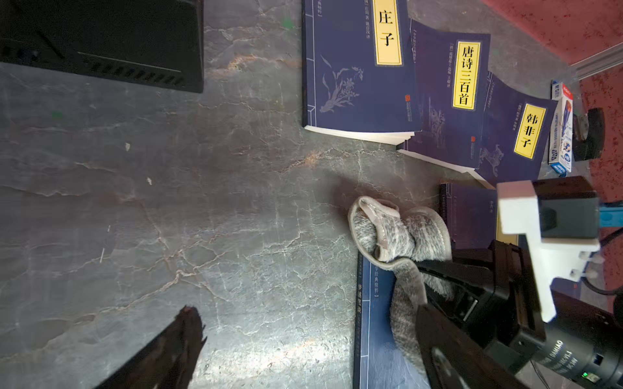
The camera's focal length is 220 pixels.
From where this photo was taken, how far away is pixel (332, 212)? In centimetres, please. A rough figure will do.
23 cm.
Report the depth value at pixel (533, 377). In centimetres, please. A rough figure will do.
34 cm.
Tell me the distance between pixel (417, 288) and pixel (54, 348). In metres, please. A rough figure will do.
0.28 m.
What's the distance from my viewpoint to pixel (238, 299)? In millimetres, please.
188 mm.
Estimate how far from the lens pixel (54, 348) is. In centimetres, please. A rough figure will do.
14 cm.
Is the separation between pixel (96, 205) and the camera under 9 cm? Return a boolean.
False
